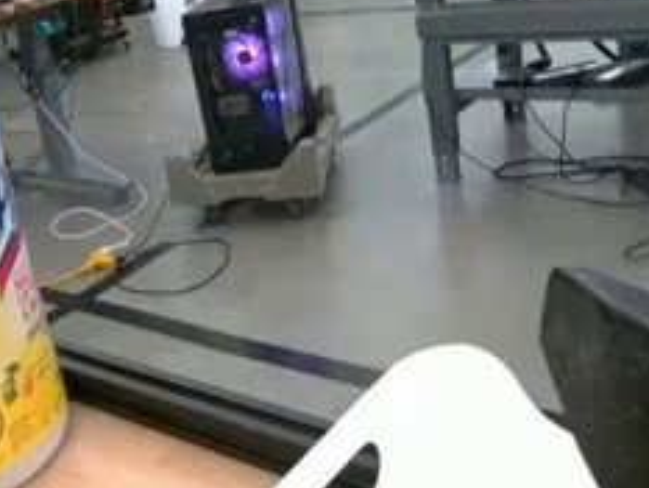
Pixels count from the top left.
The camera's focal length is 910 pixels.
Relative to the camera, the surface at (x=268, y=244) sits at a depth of 2464 millimetres.
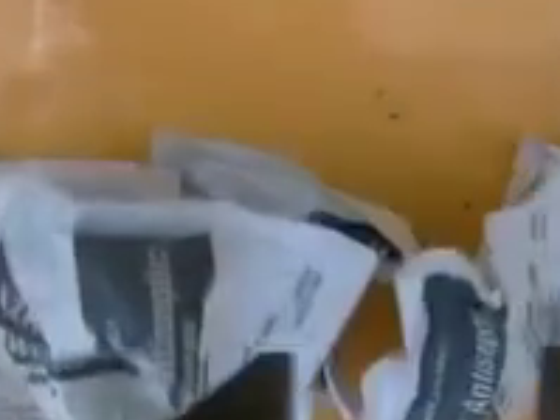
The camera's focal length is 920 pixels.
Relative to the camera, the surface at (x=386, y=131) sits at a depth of 154 millimetres.
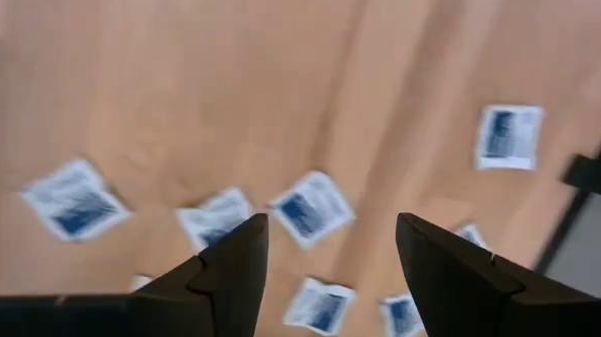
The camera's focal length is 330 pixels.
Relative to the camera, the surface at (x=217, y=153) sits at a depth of 216 millimetres.
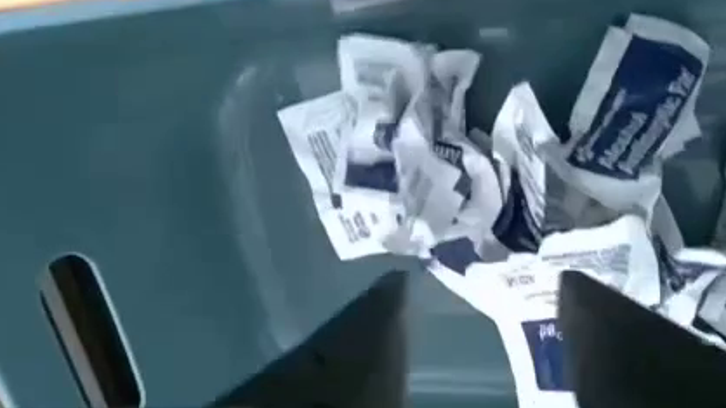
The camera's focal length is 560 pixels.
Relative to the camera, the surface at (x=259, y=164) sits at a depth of 172 millimetres.
